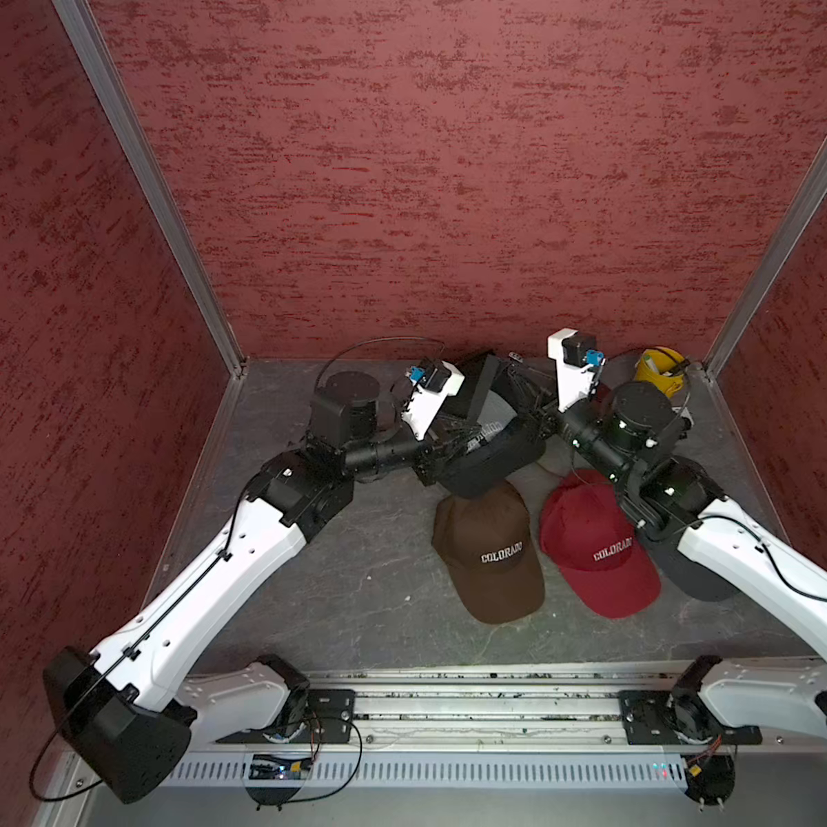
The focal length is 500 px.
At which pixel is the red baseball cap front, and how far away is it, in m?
(591, 541), 0.856 m
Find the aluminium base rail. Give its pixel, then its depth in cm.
(471, 708), 77.0 cm
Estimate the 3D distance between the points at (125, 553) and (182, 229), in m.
0.614
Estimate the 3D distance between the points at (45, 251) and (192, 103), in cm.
34.1
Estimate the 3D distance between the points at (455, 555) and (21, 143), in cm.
84.8
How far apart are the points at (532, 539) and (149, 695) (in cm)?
66.8
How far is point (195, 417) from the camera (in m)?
1.090
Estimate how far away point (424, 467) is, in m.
0.590
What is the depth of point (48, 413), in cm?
69.2
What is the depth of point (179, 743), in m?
0.434
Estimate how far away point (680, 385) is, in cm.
108.3
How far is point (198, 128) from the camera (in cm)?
84.9
